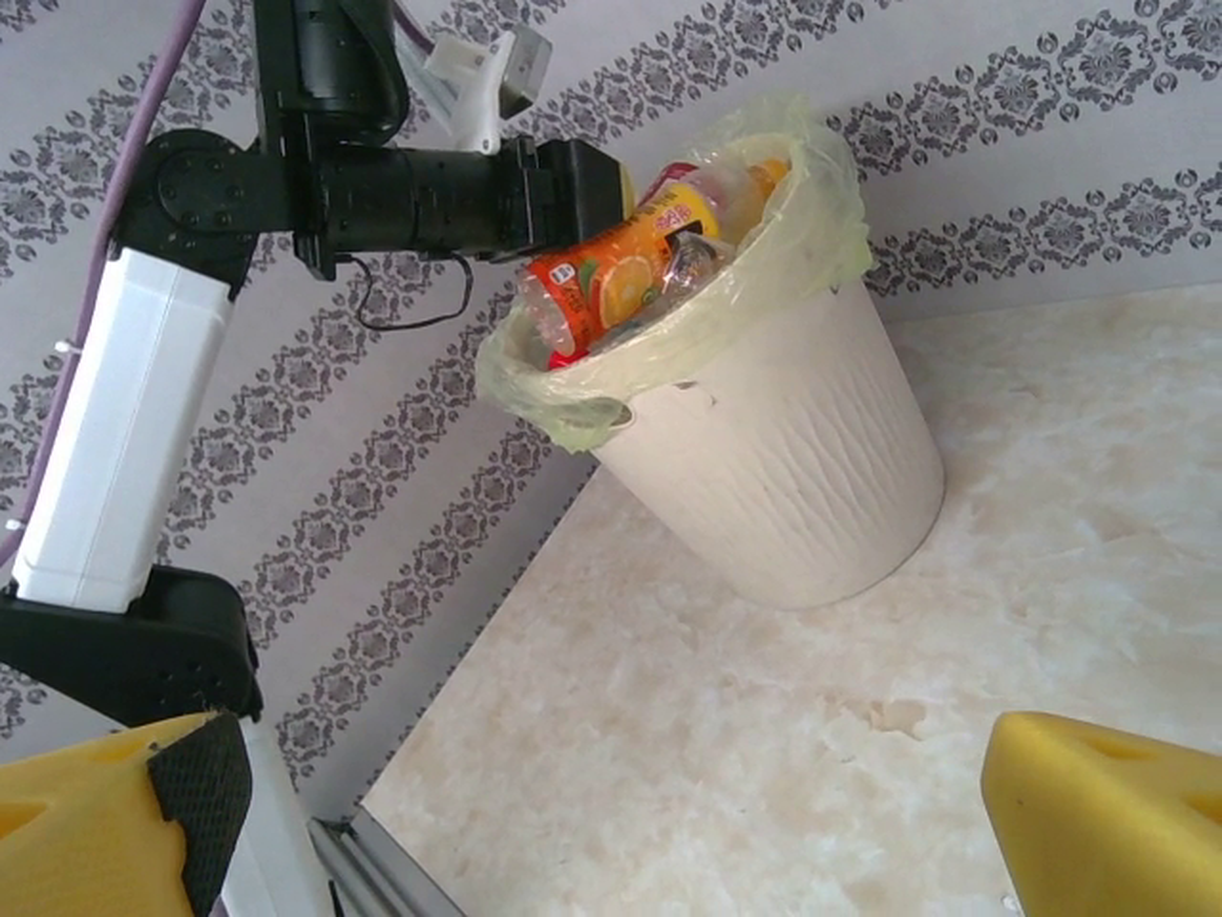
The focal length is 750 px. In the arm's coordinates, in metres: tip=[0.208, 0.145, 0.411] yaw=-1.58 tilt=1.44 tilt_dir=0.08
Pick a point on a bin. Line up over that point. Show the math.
Bin: pixel (802, 459)
Spot straight below the gripper: below the picture
Gap right in the picture ≈ -0.011 m
Gap up in the picture ≈ 0.363 m
Picture right, in the arm's axes = (cos(yaw), sin(yaw)) = (cos(-1.58), sin(-1.58)) = (-0.009, -1.000)
Picture up, in the arm's axes = (-sin(yaw), cos(yaw)) = (1.000, -0.009)
Move = gap right · picture right + gap up · picture up = -0.011 · (-0.009, -1.000) + 0.363 · (1.000, -0.009) = (0.363, 0.008) m
New position = tip + move = (0.208, 0.145) + (0.363, 0.008) = (0.571, 0.153) m
Distance to move = √(0.363² + 0.008²) = 0.363 m
Lined up to begin with (within 0.02 m)? 0.363 ≥ 0.02, so no
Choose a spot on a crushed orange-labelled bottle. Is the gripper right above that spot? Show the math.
Crushed orange-labelled bottle: pixel (606, 283)
Spot straight below the gripper: below the picture
Gap right in the picture ≈ -0.055 m
Gap up in the picture ≈ 0.391 m
Picture right, in the arm's axes = (cos(yaw), sin(yaw)) = (cos(-1.58), sin(-1.58)) = (-0.009, -1.000)
Picture up, in the arm's axes = (-sin(yaw), cos(yaw)) = (1.000, -0.009)
Move = gap right · picture right + gap up · picture up = -0.055 · (-0.009, -1.000) + 0.391 · (1.000, -0.009) = (0.391, 0.051) m
New position = tip + move = (0.208, 0.145) + (0.391, 0.051) = (0.599, 0.196) m
Distance to move = √(0.391² + 0.051²) = 0.394 m
Lined up (within 0.02 m)? 0.394 ≥ 0.02, so no
